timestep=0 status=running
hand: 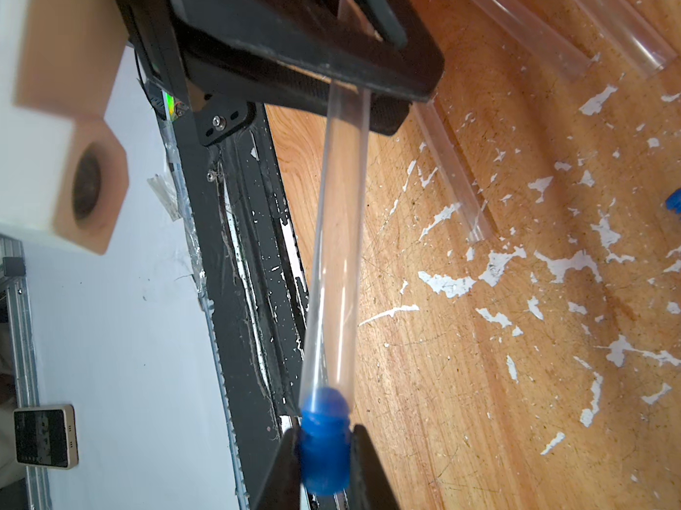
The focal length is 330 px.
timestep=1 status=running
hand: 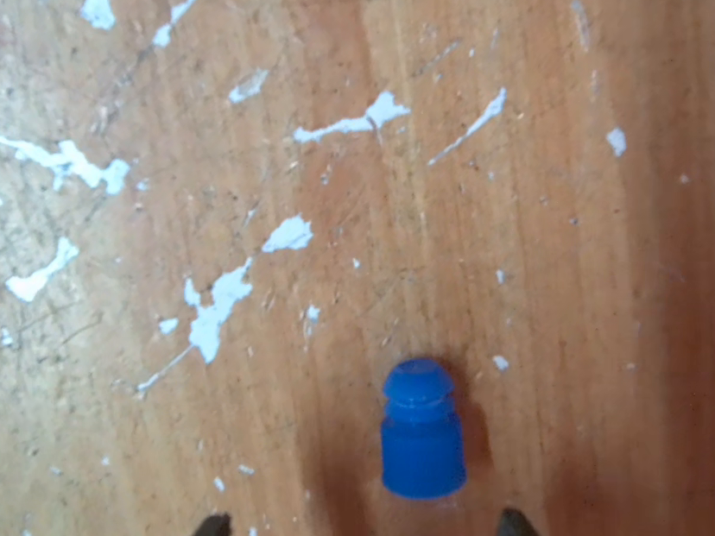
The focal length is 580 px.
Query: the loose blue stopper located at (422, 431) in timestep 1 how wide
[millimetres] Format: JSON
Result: {"answer_mm": 16}
